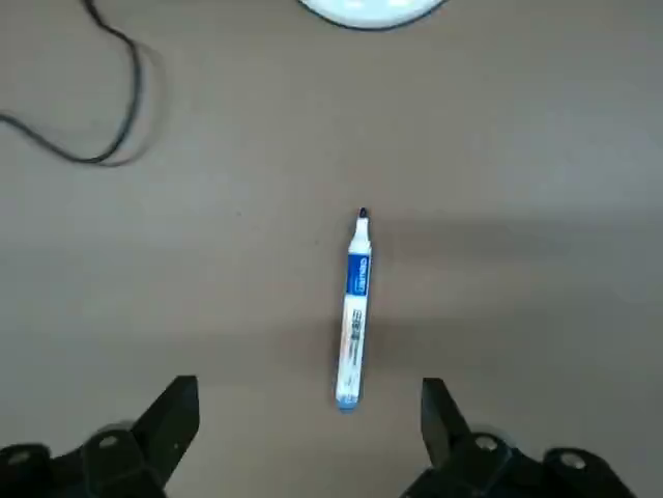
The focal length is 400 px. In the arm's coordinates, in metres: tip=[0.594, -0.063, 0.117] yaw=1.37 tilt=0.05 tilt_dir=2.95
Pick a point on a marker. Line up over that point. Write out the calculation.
Marker: pixel (352, 312)
Spot straight below the gripper: (324, 315)
Error right in the image ~ 0.020 m
Error up in the image ~ 0.004 m
Image right, in the arm's axes = (cos(yaw), sin(yaw)) = (cos(1.37), sin(1.37)) = (0.199, 0.980)
Image up, in the arm's axes = (-sin(yaw), cos(yaw)) = (-0.980, 0.199)
Move = error right * image right + error up * image up = 0.020 * (0.199, 0.980) + 0.004 * (-0.980, 0.199) = (0.000, 0.020) m
Target = tip + move = (0.594, -0.063) + (0.000, 0.020) = (0.594, -0.043) m
Length of the move = sqrt(0.000**2 + 0.020**2) = 0.02000 m
Lined up before moving (within 0.02 m)? 0.02000 >= 0.02, so no
